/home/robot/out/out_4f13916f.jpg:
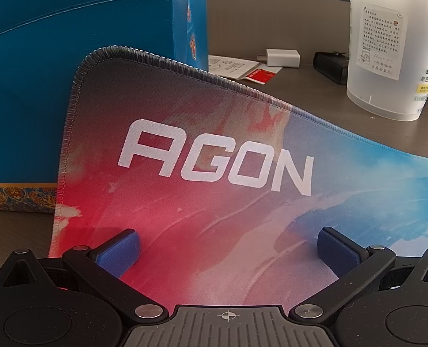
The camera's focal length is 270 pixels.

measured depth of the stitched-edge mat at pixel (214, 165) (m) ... 0.159
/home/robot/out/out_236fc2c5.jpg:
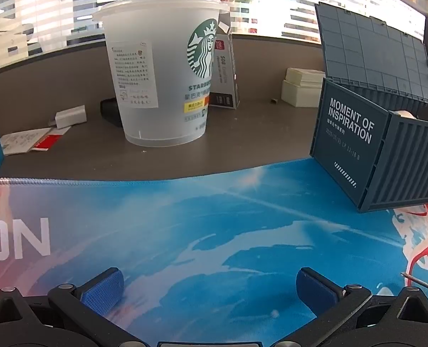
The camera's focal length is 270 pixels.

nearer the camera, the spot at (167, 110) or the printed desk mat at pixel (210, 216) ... printed desk mat at pixel (210, 216)
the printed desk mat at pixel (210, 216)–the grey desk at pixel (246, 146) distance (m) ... 0.153
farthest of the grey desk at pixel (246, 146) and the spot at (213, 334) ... grey desk at pixel (246, 146)
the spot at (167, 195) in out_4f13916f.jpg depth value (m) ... 0.155
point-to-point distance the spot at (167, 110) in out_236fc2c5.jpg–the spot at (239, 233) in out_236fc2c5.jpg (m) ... 0.175
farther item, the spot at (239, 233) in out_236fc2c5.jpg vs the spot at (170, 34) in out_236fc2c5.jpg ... spot at (170, 34) in out_236fc2c5.jpg
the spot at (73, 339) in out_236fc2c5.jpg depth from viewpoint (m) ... 0.051
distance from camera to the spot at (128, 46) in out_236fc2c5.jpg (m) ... 0.250
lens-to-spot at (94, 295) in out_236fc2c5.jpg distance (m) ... 0.101
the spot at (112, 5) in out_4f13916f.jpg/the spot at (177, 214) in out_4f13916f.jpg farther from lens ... spot at (177, 214) in out_4f13916f.jpg
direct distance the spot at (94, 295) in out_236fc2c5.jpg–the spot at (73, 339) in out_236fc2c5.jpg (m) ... 0.054
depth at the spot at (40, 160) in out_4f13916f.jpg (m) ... 0.151
